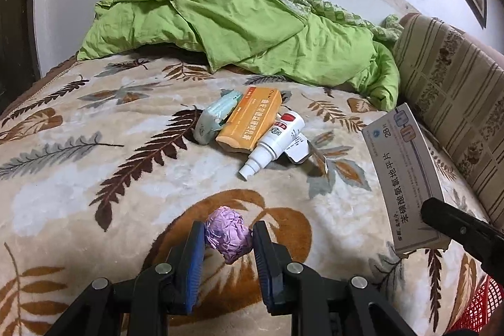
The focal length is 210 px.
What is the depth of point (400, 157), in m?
0.124
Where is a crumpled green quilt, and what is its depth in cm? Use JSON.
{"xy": [241, 24], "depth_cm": 43.4}
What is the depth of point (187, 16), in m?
0.414
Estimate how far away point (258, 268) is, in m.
0.091
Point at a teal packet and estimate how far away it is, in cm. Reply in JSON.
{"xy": [214, 118], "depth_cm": 23.4}
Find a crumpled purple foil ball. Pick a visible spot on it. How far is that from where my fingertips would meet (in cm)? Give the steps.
Where the fingertips would meet: at (229, 227), depth ≈ 13.1 cm
Crumpled purple foil ball: at (228, 238), depth ≈ 10.8 cm
Ahead = object depth - fingertip depth = 10.8 - 13.1 = -2.3 cm
Right of the fingertips ≈ 0.0 cm
Down from the fingertips ≈ 0.0 cm
Distance = √(ahead² + right² + down²) = √((-2.3)² + 0.0² + 0.0²) = 2.3 cm
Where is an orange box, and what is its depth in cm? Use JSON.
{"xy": [251, 123], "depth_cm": 25.3}
